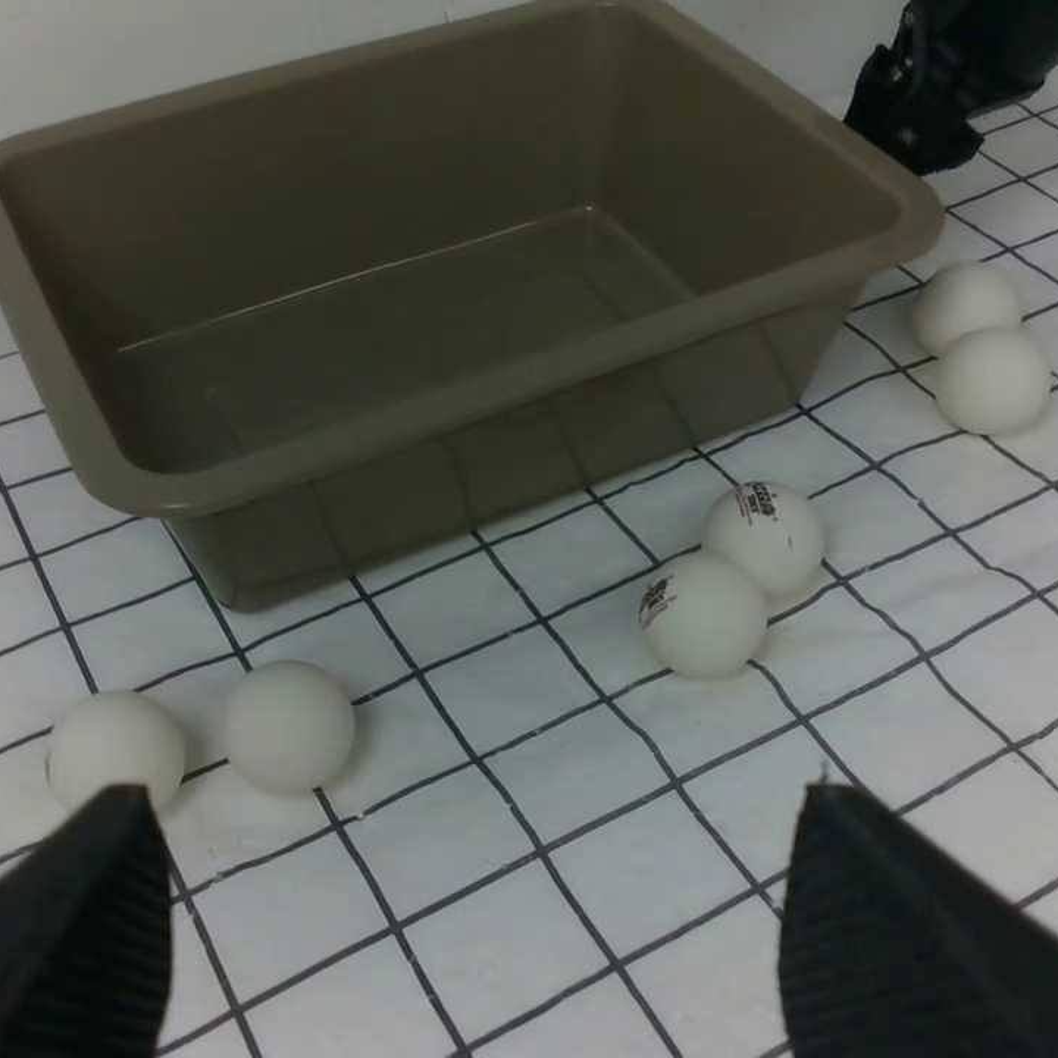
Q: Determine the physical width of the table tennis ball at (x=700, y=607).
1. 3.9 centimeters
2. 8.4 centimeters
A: 1
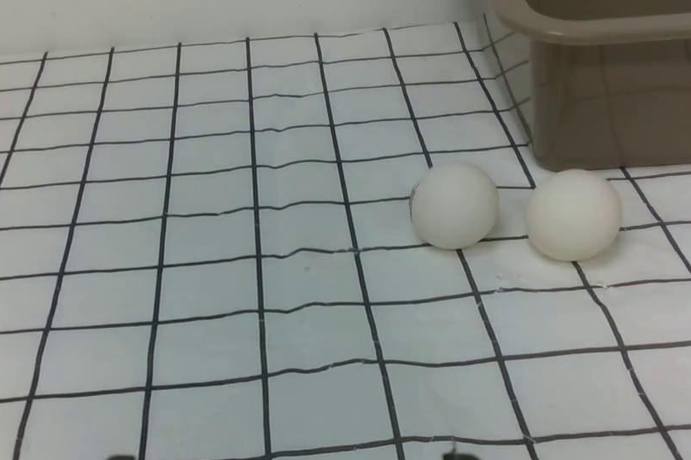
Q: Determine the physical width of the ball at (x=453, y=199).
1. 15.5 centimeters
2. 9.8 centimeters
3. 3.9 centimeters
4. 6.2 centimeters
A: 3
